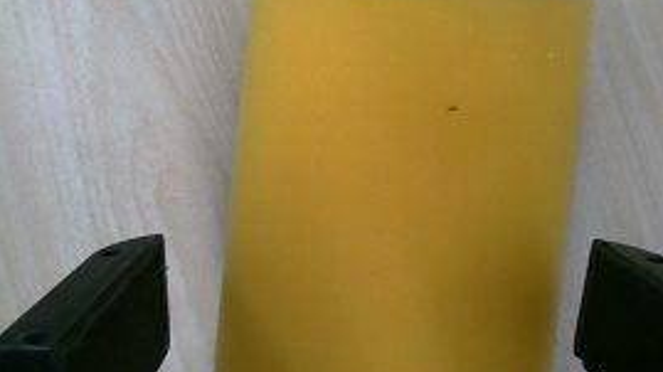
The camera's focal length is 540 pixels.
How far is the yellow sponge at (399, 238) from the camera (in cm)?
11.5
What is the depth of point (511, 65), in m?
0.111
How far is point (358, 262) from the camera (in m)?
0.112
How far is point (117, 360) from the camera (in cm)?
7.4
